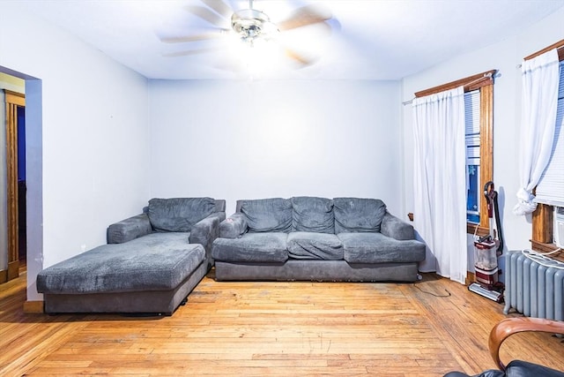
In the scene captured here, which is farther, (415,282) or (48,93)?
(415,282)

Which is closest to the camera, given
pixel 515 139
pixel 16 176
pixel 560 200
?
pixel 560 200

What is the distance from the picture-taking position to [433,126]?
356 cm

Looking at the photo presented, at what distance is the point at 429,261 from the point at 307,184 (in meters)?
1.90

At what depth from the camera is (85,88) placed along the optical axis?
303cm

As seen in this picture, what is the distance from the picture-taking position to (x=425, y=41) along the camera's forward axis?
292cm

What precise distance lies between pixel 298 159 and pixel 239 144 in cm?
90

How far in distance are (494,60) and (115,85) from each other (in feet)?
14.0

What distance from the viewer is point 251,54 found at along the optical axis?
10.2 ft

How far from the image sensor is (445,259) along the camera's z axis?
3.44 metres

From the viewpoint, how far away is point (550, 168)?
2.48 metres

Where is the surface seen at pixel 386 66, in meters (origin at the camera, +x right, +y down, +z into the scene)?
(1.32, -1.53, 3.64)

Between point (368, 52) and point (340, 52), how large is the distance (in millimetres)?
316

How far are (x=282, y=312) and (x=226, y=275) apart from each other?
0.97m

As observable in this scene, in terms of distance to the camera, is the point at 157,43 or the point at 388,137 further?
the point at 388,137

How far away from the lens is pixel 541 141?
8.20 ft

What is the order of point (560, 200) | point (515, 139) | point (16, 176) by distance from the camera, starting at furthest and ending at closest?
point (16, 176)
point (515, 139)
point (560, 200)

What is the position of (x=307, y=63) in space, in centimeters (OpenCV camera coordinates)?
(30, -152, 350)

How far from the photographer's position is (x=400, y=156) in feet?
13.9

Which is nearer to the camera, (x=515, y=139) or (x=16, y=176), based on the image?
(x=515, y=139)

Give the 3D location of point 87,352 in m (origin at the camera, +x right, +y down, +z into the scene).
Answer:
(-1.38, 1.16, 2.05)

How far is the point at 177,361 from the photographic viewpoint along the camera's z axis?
196 centimetres

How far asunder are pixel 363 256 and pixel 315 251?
0.54 metres
